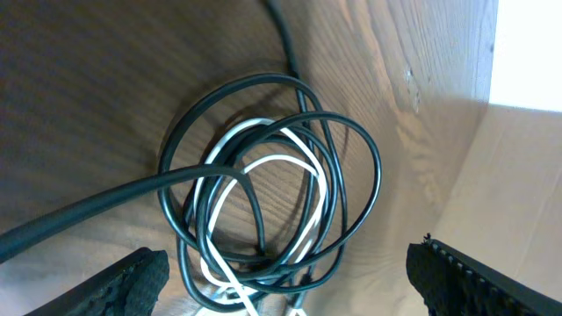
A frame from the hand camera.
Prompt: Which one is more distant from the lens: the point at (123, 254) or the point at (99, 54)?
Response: The point at (123, 254)

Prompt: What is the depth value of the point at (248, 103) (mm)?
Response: 145 millimetres

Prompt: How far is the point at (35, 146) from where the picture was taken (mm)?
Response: 88 millimetres

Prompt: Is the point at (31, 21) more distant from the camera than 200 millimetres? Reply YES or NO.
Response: NO

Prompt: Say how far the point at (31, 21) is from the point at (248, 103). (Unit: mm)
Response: 85 millimetres

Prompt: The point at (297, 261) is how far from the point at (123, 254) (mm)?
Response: 120 millimetres

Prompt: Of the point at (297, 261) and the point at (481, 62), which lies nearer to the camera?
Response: The point at (297, 261)

